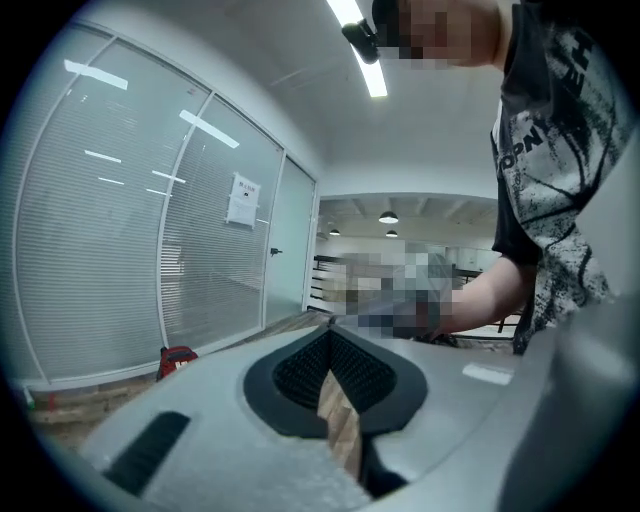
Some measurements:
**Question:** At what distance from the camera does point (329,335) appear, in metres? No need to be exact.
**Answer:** About 0.1 meters.

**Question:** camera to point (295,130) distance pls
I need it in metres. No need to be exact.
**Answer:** 2.0 meters, roughly.

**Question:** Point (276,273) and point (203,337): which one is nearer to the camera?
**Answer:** Point (203,337) is nearer the lens.

